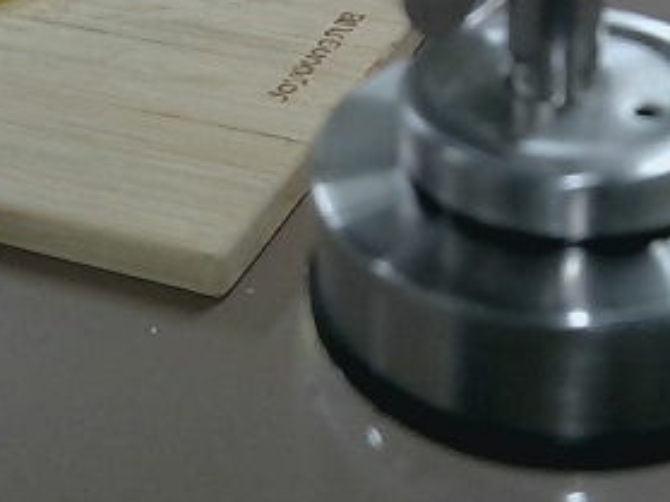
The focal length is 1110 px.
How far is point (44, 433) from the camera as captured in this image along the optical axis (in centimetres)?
30.4

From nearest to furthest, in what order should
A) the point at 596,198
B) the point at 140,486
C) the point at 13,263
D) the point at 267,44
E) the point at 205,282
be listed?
the point at 596,198
the point at 140,486
the point at 205,282
the point at 13,263
the point at 267,44

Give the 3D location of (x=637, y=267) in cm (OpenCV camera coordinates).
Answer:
(2.5, 0.1, 9.1)

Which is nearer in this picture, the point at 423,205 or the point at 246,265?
the point at 423,205

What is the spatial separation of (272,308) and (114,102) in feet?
0.374

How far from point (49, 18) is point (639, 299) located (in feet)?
1.327

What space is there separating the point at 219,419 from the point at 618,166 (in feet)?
0.735

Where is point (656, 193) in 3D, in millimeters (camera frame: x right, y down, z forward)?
(27, -5, 91)

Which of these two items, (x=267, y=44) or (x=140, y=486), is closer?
(x=140, y=486)

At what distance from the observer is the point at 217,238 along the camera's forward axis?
0.337 metres

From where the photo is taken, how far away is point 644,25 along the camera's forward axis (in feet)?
0.352

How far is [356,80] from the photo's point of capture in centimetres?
40.3

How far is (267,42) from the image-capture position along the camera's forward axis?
1.408 ft

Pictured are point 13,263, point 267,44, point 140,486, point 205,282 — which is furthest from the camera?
point 267,44

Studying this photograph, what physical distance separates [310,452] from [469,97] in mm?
204

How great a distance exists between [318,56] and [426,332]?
0.334m

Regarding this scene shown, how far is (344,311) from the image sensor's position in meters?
0.101

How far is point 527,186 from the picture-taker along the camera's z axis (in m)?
0.092

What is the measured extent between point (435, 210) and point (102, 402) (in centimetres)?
22.9

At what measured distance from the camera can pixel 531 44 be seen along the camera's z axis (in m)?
0.097

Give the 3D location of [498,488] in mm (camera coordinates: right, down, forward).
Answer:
(15, 21, 100)

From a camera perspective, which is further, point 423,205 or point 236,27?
point 236,27

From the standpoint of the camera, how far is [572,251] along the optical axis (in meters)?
0.093
